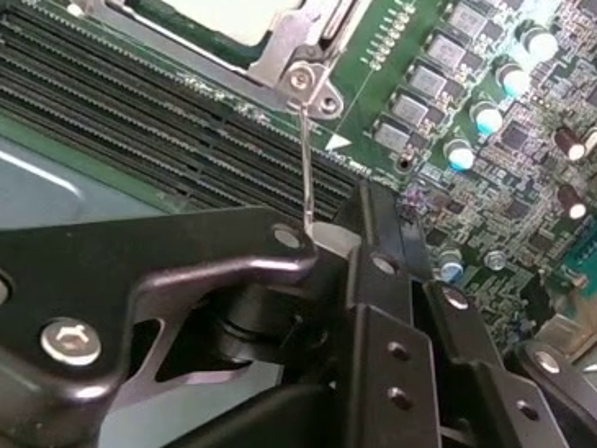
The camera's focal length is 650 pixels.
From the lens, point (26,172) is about 21.7 cm away.
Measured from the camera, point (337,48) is 19.6 cm away.
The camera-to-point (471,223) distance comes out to 22.8 cm.
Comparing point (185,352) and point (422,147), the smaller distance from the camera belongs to point (185,352).
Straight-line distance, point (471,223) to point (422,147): 3.5 cm.
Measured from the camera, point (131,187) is 22.8 cm away.
